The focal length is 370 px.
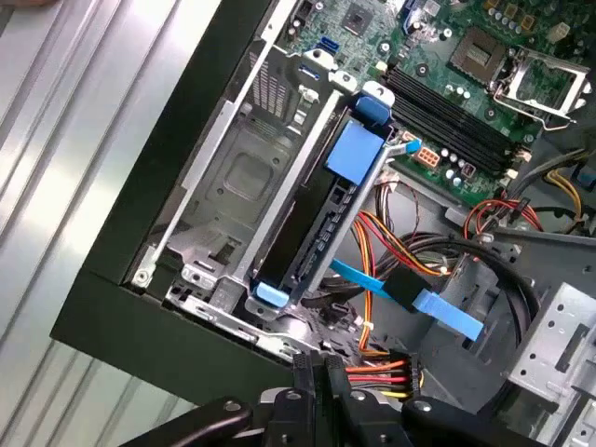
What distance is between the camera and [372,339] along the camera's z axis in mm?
337

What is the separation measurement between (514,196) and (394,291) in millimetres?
250

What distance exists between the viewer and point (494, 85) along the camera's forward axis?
1.089 feet

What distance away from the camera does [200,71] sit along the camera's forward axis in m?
0.160

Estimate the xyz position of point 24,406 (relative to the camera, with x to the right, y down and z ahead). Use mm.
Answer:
(-253, 165, 337)

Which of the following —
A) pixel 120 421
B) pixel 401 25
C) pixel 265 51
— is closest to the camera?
pixel 265 51

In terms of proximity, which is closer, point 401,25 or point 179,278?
point 179,278

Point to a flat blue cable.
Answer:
[451,314]

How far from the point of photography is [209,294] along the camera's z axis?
18.5 cm

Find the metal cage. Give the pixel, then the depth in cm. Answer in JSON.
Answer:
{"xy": [234, 186], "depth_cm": 33.5}

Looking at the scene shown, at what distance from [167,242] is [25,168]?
0.227m

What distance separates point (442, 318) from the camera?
0.482 feet

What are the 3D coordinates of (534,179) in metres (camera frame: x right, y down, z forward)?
(0.215, -0.045, 0.332)

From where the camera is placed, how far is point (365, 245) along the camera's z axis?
11.41 inches

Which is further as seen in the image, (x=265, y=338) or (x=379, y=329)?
(x=379, y=329)

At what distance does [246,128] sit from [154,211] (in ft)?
0.617

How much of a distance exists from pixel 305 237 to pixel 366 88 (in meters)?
0.081

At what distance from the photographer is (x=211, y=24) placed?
0.159 meters

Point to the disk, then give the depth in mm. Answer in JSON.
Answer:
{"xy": [317, 234], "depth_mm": 193}

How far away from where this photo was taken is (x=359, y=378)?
174 mm
